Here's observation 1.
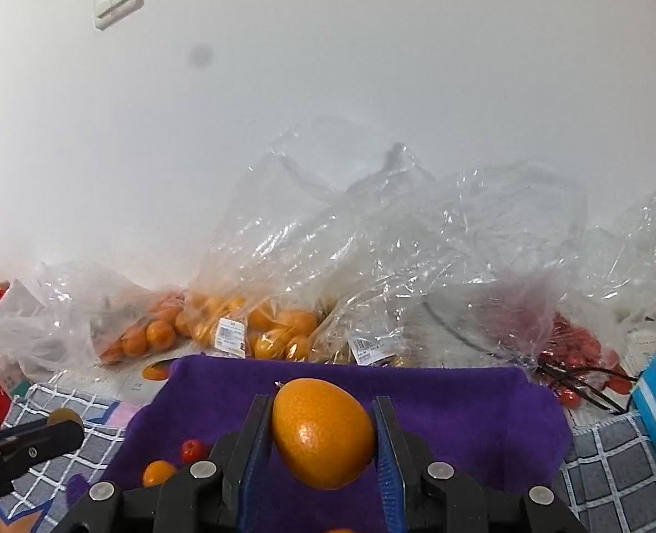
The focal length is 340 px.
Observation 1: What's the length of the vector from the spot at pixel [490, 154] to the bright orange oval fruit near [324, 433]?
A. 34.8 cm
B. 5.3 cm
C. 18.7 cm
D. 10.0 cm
A. 34.8 cm
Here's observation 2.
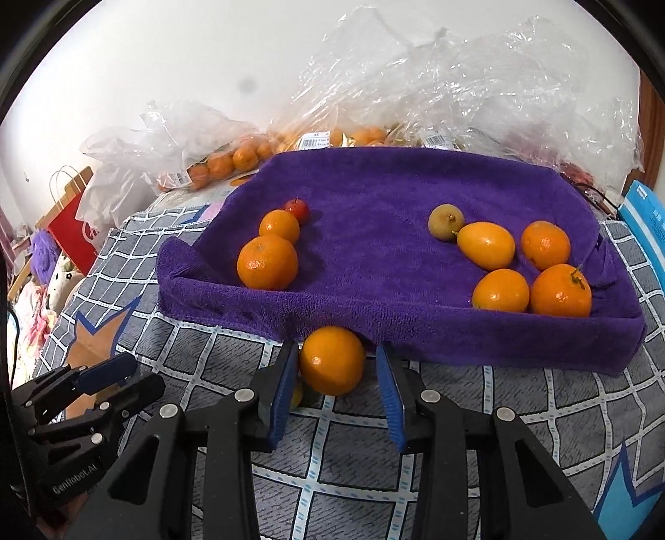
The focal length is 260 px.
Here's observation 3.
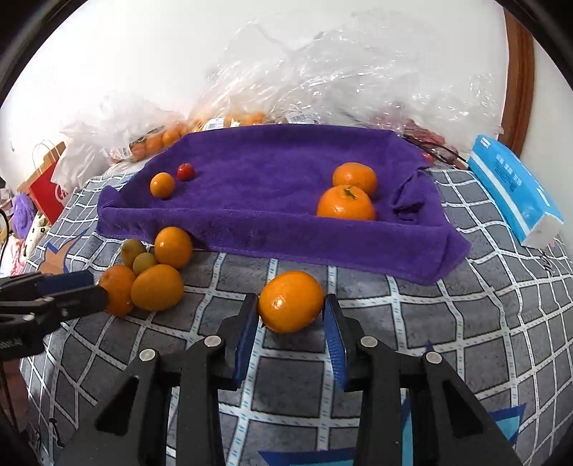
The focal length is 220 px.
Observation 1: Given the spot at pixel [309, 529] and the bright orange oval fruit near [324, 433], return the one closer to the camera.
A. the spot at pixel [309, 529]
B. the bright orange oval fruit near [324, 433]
B. the bright orange oval fruit near [324, 433]
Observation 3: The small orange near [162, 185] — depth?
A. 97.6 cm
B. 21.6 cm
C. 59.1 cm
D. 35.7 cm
B. 21.6 cm
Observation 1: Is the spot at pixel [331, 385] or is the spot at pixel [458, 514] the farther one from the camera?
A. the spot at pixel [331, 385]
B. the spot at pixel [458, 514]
A. the spot at pixel [331, 385]
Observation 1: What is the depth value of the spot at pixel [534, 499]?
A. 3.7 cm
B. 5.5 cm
B. 5.5 cm
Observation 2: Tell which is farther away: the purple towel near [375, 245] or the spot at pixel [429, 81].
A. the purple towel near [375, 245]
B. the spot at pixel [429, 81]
B. the spot at pixel [429, 81]
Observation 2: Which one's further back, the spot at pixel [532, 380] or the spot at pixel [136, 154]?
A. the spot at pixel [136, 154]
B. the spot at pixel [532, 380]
A. the spot at pixel [136, 154]
